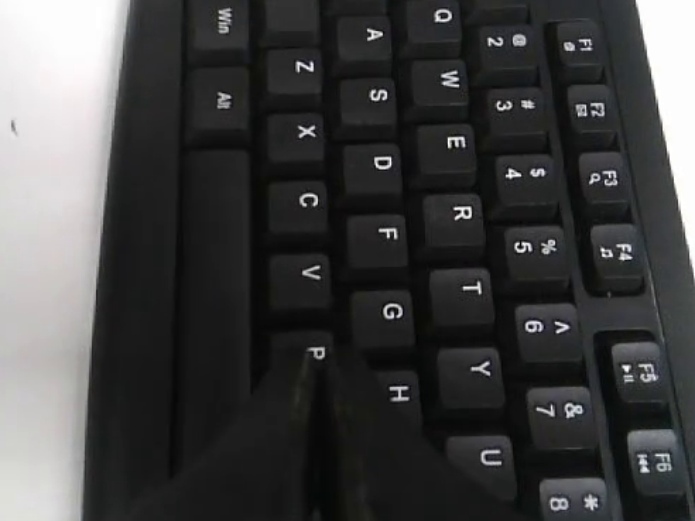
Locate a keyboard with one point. (x=383, y=230)
